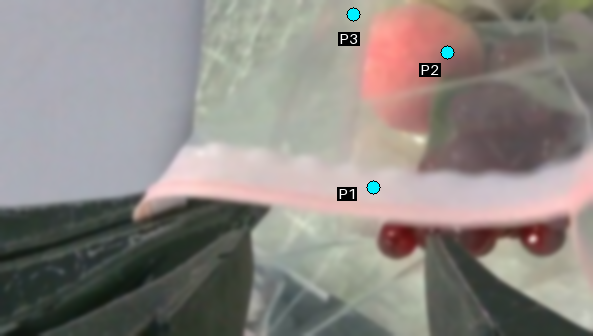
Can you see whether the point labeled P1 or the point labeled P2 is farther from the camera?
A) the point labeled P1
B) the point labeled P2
B
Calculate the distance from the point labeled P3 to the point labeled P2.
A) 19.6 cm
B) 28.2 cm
A
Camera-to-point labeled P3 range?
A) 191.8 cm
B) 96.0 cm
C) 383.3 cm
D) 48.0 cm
D
